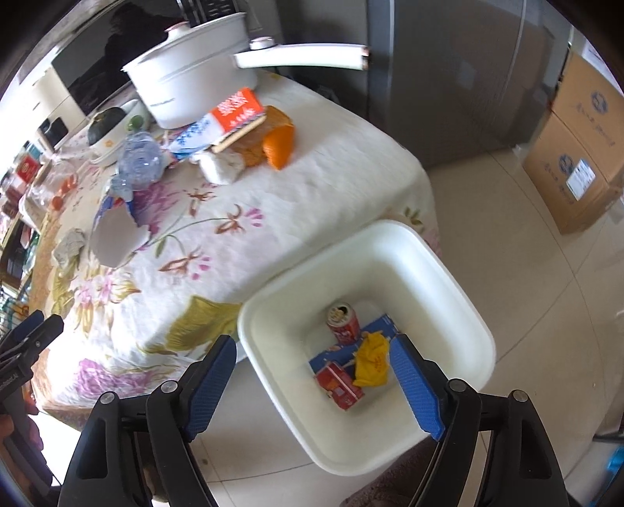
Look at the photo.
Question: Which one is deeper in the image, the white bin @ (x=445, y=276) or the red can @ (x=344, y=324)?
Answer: red can

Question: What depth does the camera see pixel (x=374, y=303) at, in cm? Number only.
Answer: 46.1

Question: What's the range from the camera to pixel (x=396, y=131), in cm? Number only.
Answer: 40.8

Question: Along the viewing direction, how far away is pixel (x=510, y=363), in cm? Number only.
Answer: 39.8

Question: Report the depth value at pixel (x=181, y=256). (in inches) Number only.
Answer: 8.6

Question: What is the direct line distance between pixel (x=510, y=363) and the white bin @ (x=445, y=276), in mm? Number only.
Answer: 423

